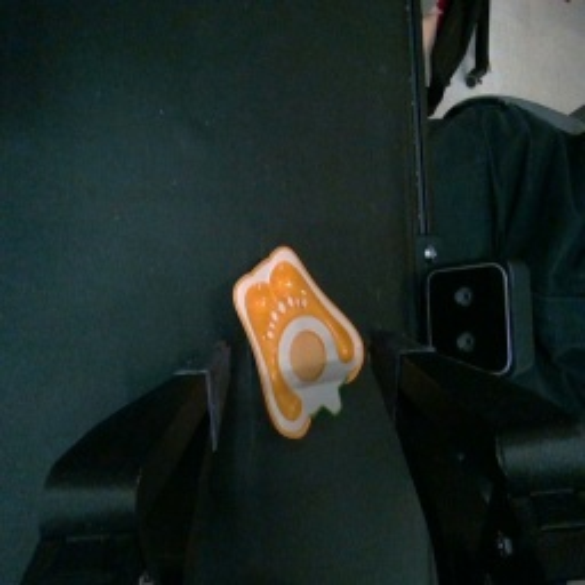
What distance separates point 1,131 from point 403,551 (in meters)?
0.26

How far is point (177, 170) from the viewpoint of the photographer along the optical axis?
166 millimetres

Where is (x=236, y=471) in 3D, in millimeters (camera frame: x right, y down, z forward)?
(-28, 65, 175)

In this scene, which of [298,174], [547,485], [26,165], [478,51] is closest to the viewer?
[547,485]

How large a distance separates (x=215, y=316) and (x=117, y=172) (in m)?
0.06

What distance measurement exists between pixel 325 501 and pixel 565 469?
0.14 meters

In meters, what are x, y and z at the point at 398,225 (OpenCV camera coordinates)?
(0.064, -0.032, 0.217)

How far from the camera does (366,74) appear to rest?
210 mm

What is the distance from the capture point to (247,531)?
0.582 feet

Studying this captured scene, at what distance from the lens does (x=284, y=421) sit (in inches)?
6.35

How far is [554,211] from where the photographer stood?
0.44 m

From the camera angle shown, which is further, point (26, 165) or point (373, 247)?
point (373, 247)

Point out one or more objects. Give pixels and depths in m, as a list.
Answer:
- worktop [138, 183]: 0.159 m

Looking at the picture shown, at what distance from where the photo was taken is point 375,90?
0.696ft

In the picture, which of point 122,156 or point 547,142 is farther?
point 547,142

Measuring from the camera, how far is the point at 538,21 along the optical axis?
141.4 cm

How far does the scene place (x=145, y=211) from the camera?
0.16 metres

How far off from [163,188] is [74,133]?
0.127ft
